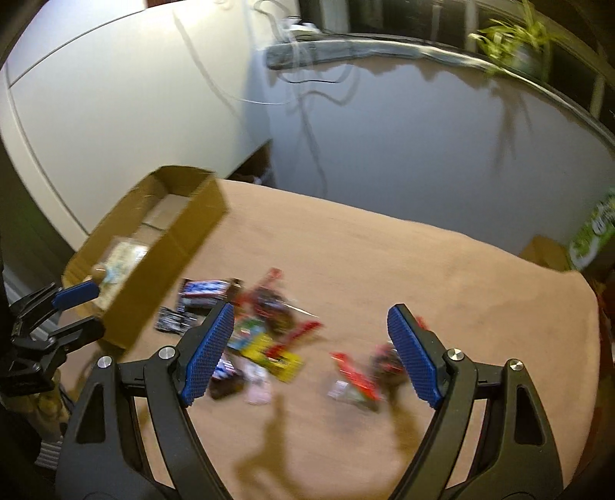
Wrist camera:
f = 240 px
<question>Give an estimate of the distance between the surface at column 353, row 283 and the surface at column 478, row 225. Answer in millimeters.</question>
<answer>623</answer>
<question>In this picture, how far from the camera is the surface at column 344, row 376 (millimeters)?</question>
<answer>176</answer>
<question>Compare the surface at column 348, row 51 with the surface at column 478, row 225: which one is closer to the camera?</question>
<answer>surface at column 348, row 51</answer>
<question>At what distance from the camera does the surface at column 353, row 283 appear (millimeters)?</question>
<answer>232</answer>
